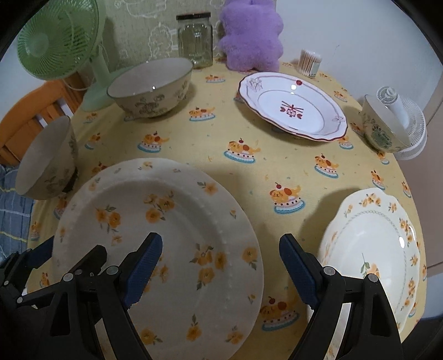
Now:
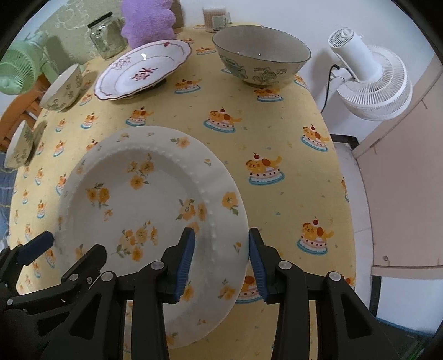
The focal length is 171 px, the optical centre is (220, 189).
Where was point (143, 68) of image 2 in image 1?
[284, 102]
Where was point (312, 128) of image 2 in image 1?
[403, 182]
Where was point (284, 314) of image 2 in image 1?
on the gripper
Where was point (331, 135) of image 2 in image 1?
hidden
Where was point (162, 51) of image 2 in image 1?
[295, 89]
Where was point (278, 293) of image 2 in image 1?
on the gripper
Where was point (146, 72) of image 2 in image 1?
[294, 110]
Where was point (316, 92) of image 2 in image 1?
hidden
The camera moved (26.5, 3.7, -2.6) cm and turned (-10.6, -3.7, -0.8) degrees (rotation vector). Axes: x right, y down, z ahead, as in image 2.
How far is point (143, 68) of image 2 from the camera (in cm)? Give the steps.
Same point in image 1: (284, 102)
Lens distortion: too large to triangulate
Estimated depth: about 23.1 cm
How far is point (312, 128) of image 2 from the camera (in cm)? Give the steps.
Same point in image 1: (403, 182)
Lens distortion: too large to triangulate
Estimated depth: about 18.4 cm
